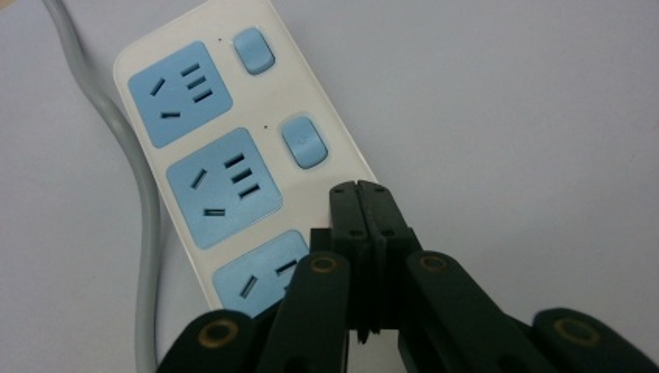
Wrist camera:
Depth reading at the power strip @ 233,163? A rough figure will do. Tell me briefly.
Answer:
It's 12 cm away.
Which is closer: the spot at 547,142, the spot at 36,131? Tell me briefly.
Answer:
Should be the spot at 547,142.
What distance separates the spot at 52,92 from the camera? A rough figure will do. Tell me briefly.
Answer:
Estimated at 17 cm.
what depth is the spot at 251,151 at
A rough figure will do. Tell me briefly.
Answer:
Somewhere near 12 cm.
Estimate the distance between the camera and the spot at 20,87. A rough figure will do. Tell me briefly.
Answer:
It's about 17 cm away.
Roughly how far is the power strip @ 233,163 from the spot at 20,87 in the actual scene? A rough figure will do. Tell me briefly.
Answer:
Looks like 14 cm.
Please report the distance between the lens and the spot at 449,137. A rough figure will do. Tell me briefly.
Answer:
Depth: 14 cm.
Any idea how far the spot at 449,137 is from the spot at 547,142? A rough figure will do. Tell me briefly.
Answer:
Around 4 cm, point to point.
